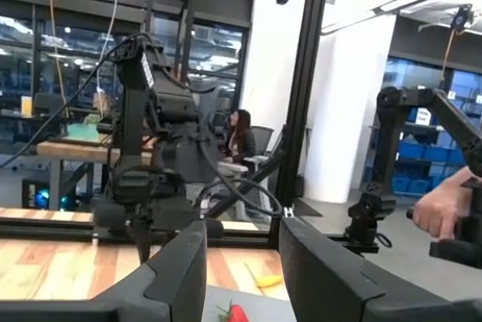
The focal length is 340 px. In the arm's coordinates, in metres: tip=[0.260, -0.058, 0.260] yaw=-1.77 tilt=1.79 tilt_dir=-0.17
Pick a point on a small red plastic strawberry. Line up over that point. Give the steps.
Small red plastic strawberry: pixel (233, 318)
Spot straight below the gripper: below the picture
Gap right in the picture ≈ 0.054 m
Gap up in the picture ≈ 0.352 m
Picture right, in the arm's axes = (cos(yaw), sin(yaw)) = (cos(-1.77), sin(-1.77)) = (-0.198, -0.980)
Picture up, in the arm's axes = (-sin(yaw), cos(yaw)) = (0.980, -0.198)
Move = gap right * picture right + gap up * picture up = 0.054 * (-0.198, -0.980) + 0.352 * (0.980, -0.198) = (0.334, -0.123) m
New position = tip + move = (0.260, -0.058) + (0.334, -0.123) = (0.594, -0.181) m
Length of the move = sqrt(0.334^2 + (-0.123)^2) = 0.356 m
Already lined up (within 0.02 m)? 0.356 >= 0.02, so no
